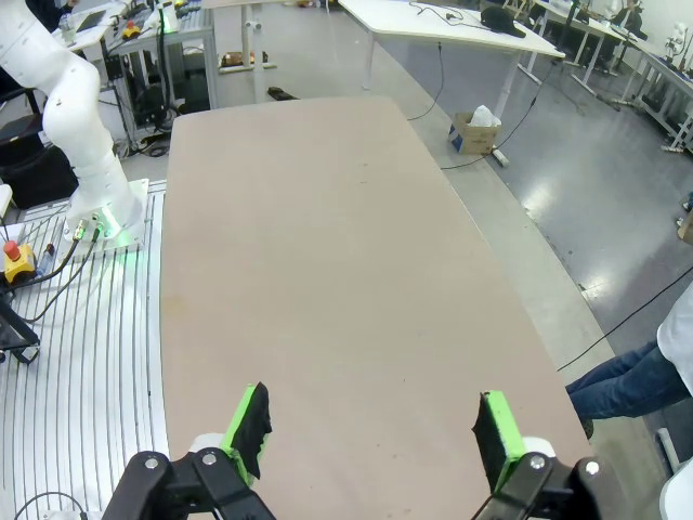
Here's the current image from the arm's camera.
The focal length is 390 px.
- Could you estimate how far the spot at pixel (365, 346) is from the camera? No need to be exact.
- 57 cm
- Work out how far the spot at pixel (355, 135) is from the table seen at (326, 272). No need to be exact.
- 42 cm
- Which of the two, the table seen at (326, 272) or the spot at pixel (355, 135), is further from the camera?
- The spot at pixel (355, 135)
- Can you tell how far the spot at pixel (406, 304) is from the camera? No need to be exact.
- 62 cm
